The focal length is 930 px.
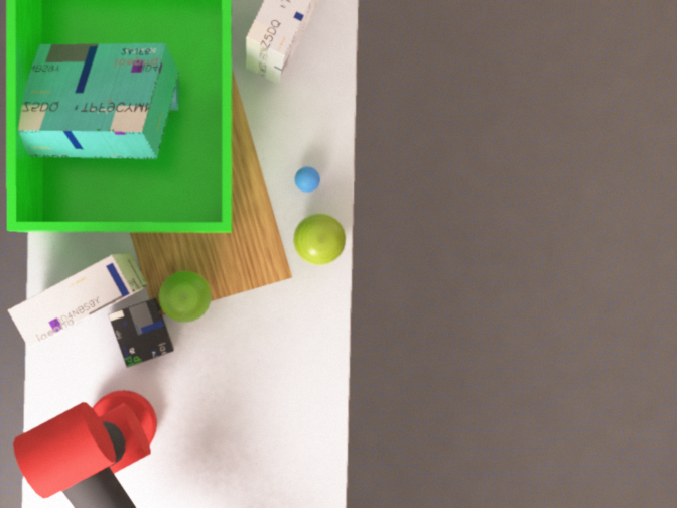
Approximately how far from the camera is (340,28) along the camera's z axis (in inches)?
57.77

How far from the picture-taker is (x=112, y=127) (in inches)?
48.93

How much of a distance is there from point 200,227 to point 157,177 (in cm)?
19.9

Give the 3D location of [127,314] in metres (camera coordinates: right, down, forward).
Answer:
(-0.320, 0.092, 1.412)

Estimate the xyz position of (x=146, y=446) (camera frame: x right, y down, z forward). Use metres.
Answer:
(-0.268, 0.268, 1.299)

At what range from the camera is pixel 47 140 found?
4.201 feet

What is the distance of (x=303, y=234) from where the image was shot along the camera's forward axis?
139.9cm

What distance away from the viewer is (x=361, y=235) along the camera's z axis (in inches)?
88.73

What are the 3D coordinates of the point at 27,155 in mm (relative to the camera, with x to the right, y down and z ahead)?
(-442, -140, 1322)

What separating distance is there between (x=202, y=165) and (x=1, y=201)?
92.7 cm

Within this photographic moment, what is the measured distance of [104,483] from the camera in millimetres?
1111

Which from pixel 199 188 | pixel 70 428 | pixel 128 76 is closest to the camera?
pixel 70 428

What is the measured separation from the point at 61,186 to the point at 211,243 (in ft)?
0.794

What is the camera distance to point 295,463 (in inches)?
57.74

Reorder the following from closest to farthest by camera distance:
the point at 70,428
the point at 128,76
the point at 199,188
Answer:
1. the point at 70,428
2. the point at 128,76
3. the point at 199,188

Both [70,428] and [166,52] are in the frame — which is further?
[166,52]

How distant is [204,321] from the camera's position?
4.758ft

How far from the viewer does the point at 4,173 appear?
2169mm

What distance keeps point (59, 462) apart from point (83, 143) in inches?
17.77

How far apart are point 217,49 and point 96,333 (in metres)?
0.476

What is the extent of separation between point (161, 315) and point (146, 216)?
0.510ft
